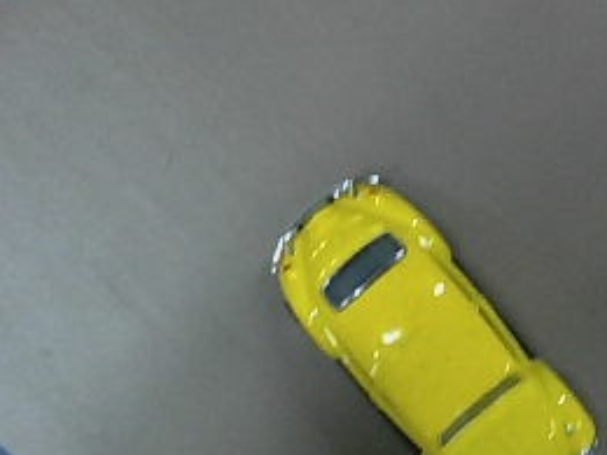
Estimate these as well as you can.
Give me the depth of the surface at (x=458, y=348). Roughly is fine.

12 inches.

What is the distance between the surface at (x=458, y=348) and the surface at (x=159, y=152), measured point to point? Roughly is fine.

4 inches.

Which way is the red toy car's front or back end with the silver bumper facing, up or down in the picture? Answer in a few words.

The car is yellow; that end faces up.

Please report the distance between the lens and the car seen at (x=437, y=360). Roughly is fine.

12 inches.

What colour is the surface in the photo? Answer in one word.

Grey

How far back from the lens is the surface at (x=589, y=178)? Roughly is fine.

13 inches.

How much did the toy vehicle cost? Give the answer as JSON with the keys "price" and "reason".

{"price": null, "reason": "The photo doesn't show what it cost."}

